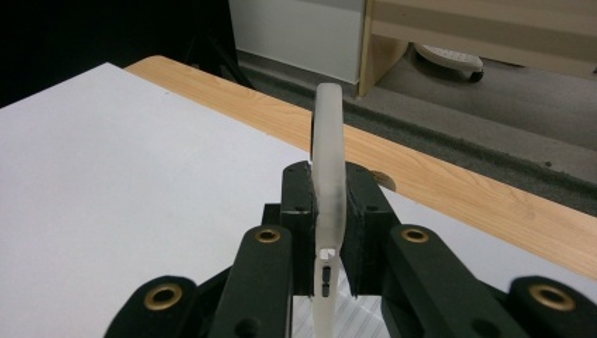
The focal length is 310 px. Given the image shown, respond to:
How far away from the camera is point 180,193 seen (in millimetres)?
338

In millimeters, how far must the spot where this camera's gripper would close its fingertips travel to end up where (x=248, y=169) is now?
255

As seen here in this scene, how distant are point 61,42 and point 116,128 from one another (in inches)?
34.22

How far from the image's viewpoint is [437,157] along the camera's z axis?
1.246 meters

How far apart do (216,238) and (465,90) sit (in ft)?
5.333

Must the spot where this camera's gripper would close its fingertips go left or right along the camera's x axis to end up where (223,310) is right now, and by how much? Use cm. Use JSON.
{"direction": "left", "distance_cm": 2.1}

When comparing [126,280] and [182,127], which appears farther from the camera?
[182,127]

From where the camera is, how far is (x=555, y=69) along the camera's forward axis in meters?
1.008

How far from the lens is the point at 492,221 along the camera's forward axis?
314 millimetres

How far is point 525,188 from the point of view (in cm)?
111.3

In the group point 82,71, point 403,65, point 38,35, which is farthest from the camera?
point 403,65

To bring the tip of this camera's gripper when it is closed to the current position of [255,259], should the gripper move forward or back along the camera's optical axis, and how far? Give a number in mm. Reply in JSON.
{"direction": "back", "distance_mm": 51}

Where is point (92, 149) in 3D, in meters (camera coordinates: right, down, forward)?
(-0.271, -0.024, 0.401)

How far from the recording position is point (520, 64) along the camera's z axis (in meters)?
1.057

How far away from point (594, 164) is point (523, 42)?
57.4 cm

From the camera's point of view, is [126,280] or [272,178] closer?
[126,280]

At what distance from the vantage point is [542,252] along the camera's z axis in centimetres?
28.7

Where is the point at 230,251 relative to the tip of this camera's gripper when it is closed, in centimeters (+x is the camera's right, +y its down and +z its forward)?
(-7.2, 7.1, 17.2)

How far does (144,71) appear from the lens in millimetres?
595

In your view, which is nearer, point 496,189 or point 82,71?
point 496,189

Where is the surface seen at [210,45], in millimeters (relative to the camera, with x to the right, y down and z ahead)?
(-436, -613, 1526)

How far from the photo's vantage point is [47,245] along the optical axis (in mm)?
299

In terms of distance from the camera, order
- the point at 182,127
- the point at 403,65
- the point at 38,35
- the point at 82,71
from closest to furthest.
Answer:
the point at 182,127 → the point at 38,35 → the point at 82,71 → the point at 403,65

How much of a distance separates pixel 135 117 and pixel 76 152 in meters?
0.090

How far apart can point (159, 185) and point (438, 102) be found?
4.820ft

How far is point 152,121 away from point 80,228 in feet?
0.594

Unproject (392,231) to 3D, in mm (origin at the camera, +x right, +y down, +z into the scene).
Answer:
(22, 15, 70)
